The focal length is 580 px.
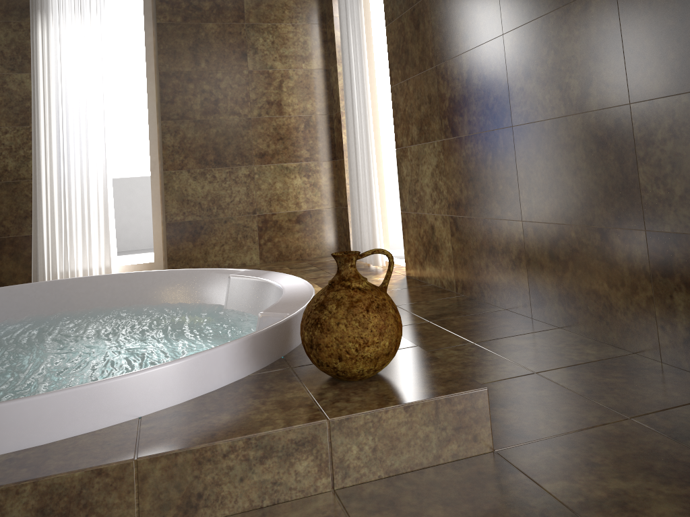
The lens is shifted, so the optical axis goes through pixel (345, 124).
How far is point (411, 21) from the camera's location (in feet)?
9.99

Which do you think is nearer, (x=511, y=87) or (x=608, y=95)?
(x=608, y=95)

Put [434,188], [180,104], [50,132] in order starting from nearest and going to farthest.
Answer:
1. [434,188]
2. [50,132]
3. [180,104]

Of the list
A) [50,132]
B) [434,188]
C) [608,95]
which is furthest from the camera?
[50,132]

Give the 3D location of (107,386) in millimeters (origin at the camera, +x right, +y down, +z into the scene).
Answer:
(-457, 505, 1121)

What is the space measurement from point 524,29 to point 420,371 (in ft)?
4.28

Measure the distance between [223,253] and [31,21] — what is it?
2043mm

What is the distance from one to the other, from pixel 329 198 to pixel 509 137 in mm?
2359

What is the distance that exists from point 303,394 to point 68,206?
10.3 feet

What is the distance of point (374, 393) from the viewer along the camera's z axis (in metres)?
1.18

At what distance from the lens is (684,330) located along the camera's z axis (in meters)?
1.51

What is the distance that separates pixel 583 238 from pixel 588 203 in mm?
120

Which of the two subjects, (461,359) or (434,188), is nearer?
(461,359)

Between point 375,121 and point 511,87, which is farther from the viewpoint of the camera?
point 375,121

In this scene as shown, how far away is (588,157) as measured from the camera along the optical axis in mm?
1823

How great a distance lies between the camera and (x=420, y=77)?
2974 millimetres

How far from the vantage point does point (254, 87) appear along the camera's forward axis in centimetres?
434

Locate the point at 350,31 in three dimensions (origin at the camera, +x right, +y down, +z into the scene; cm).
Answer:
(4, -62, 390)

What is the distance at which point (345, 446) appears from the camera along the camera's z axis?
42.2 inches

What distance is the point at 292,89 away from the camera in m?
4.43

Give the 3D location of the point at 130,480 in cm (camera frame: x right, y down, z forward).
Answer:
(-35, 59, 96)

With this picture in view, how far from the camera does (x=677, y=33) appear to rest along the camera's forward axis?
1.49m

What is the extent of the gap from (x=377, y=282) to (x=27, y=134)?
252cm
